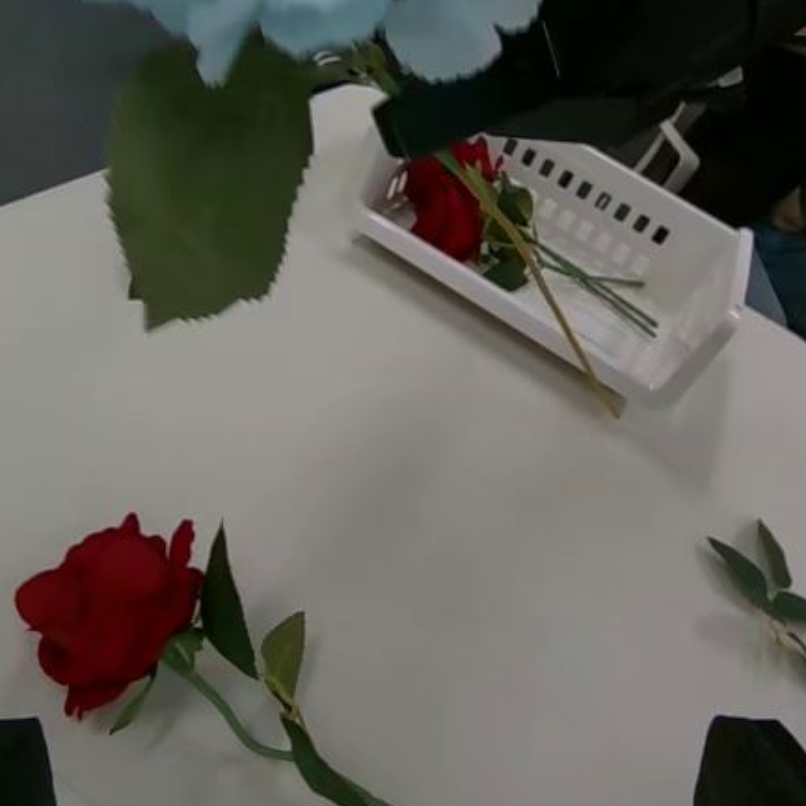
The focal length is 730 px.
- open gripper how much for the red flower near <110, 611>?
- 3.1 inches
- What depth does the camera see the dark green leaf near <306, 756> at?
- 12.9 inches
